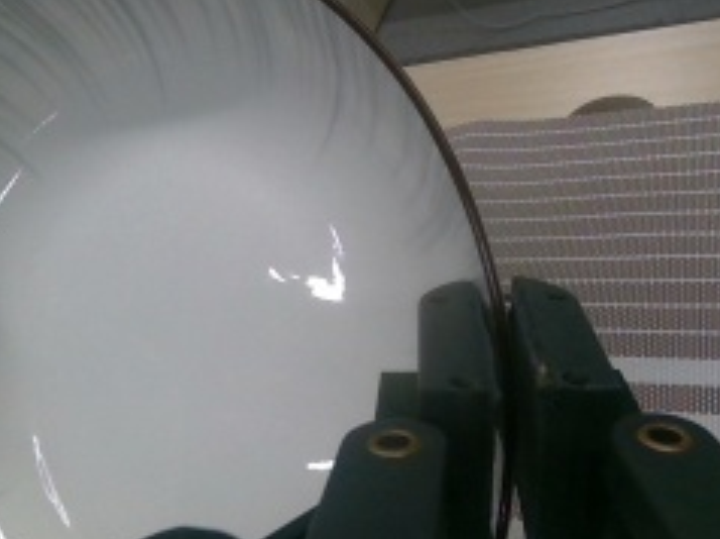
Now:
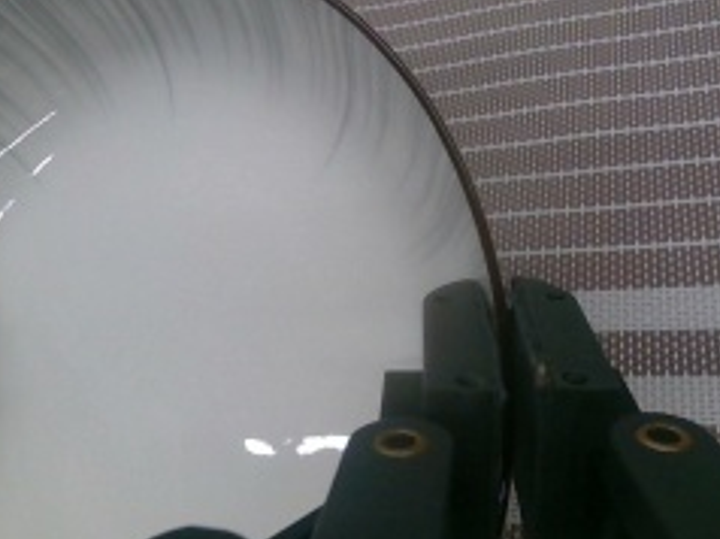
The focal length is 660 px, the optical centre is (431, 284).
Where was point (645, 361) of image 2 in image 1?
[696, 404]
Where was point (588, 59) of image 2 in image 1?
[661, 203]
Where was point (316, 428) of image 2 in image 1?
hidden
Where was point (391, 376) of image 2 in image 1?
on the gripper
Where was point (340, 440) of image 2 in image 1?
hidden
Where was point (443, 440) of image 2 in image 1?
on the gripper
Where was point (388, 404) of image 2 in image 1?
on the gripper
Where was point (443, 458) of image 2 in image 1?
on the gripper
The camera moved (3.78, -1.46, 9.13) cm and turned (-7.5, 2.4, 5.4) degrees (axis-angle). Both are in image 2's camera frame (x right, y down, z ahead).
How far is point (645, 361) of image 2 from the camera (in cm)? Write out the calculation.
Same point in image 1: (696, 404)
Lens distortion: small
Corrected for the turn = (696, 404) rotated by (7.5, -2.4, -5.4) degrees = (667, 292)
Shift in y = 292 - 361 = -69 px
Pixels from centre = 292 - 284 = 8 px
Depth = (focal length · move down - pixels from centre · move ahead) / shift = (660 · (-1.46) - 8 · 9.13) / (-69) = (-963.6 - 73.04) / (-69) = -1036.64 / (-69) = 15.0 cm
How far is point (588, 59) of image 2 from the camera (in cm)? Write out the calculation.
Same point in image 1: (661, 203)
Lens distortion: small
Corrected for the turn = (661, 203) rotated by (7.5, -2.4, -5.4) degrees = (623, 95)
Shift in y = 95 - 59 = 36 px
Pixels from centre = 95 - 284 = -189 px
Depth = (focal length · move down - pixels from centre · move ahead) / shift = (660 · (-1.46) - (-189) · 9.13) / 36 = (-963.6 - (-1725.57)) / 36 = 761.97 / 36 = 21.2 cm
